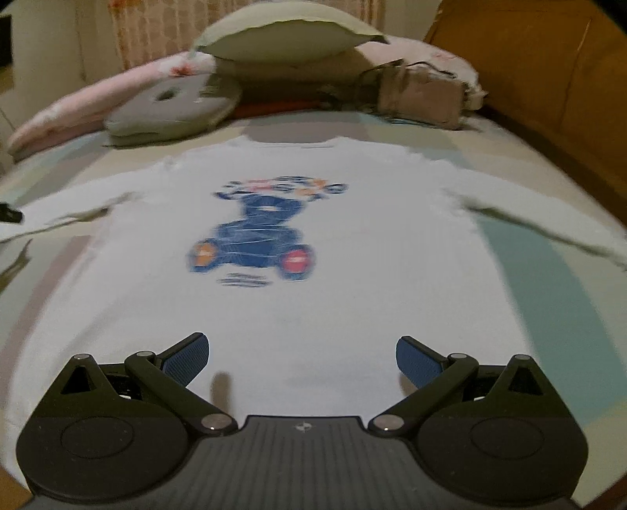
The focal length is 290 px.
camera range to the beige handbag at (423, 98):
0.552 metres.
distance from camera to point (274, 294):
0.212 metres.
distance the pale green pillow at (286, 39) to the beige handbag at (423, 98):
0.341 metres.
which farther point (375, 112) or the pale green pillow at (286, 39):
Point (375, 112).
closer to viewer point (501, 187) vs point (89, 329):
Point (89, 329).
depth of point (198, 204):
0.311 metres.
point (369, 108) z distance from camera:
0.630 metres.
camera range to point (390, 267):
0.228 metres.
